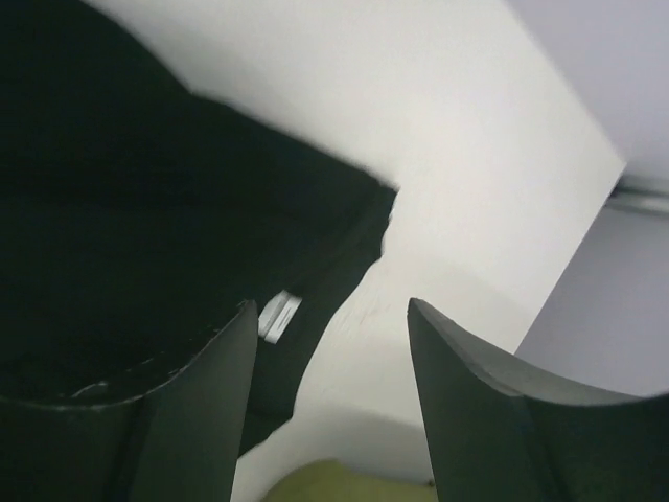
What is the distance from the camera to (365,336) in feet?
1.085

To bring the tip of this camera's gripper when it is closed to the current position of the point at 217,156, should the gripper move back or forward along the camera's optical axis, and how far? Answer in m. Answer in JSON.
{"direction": "forward", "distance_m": 0.091}

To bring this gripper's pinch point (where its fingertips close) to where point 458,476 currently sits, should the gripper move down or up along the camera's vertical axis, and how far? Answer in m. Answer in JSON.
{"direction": "down", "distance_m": 0.031}

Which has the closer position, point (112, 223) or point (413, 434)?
point (112, 223)

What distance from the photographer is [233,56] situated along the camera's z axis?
0.759 feet

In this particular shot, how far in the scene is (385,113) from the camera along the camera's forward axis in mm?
285

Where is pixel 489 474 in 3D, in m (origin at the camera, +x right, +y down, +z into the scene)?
(0.027, 0.039, 0.071)

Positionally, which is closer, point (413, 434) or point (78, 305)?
point (78, 305)

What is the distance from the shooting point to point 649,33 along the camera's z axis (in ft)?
0.837

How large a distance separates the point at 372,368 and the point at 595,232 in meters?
0.295

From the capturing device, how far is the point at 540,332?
442 mm

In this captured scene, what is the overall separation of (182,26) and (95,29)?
42 mm

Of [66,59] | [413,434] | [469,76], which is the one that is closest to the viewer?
[66,59]

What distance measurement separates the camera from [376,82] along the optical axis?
0.905 feet

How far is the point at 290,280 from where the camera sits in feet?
0.913

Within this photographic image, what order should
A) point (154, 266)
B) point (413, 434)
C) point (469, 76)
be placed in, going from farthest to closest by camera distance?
point (413, 434)
point (469, 76)
point (154, 266)

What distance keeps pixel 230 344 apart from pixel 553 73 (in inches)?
14.36

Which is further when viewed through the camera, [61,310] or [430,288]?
[430,288]

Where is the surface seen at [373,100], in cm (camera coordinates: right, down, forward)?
(2.6, -10.4, 27.8)

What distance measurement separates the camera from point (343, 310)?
314mm

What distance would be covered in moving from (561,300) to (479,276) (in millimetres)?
136

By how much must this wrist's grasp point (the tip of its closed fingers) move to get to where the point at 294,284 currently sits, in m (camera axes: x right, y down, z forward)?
(-0.027, 0.004, 0.133)

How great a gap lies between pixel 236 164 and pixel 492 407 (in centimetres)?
21.4

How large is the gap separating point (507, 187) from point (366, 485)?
0.910ft

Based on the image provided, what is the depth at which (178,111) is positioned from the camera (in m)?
0.224

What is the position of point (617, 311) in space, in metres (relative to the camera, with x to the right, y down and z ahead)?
(0.279, 0.058, 0.396)

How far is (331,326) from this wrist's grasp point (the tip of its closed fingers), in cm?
16.9
